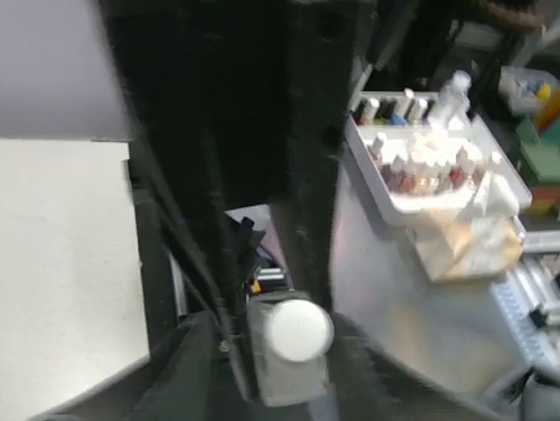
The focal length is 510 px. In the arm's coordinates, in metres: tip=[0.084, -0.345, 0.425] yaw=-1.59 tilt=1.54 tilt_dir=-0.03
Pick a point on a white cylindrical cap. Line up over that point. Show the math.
White cylindrical cap: pixel (297, 333)
Spot straight below the gripper: (259, 346)
Gap right in the picture: about 0.004 m
Gap up in the picture: about -0.010 m (measured parallel to the ground, though from here the point appears above the landing spot)
Picture right, in the arm's axes = (cos(yaw), sin(yaw)) = (cos(-1.59), sin(-1.59)) = (-0.019, -1.000)
Picture up, in the arm's axes = (-sin(yaw), cos(yaw)) = (1.000, -0.019)
Move = gap right * picture right + gap up * picture up = 0.004 * (-0.019, -1.000) + (-0.010) * (1.000, -0.019) = (-0.010, -0.004) m
Target = tip + move = (0.084, -0.345) + (-0.010, -0.004) = (0.074, -0.349) m
Length of the move = sqrt((-0.010)^2 + (-0.004)^2) = 0.011 m
Lined up before the move (within 0.02 m)? 0.011 < 0.02, so yes
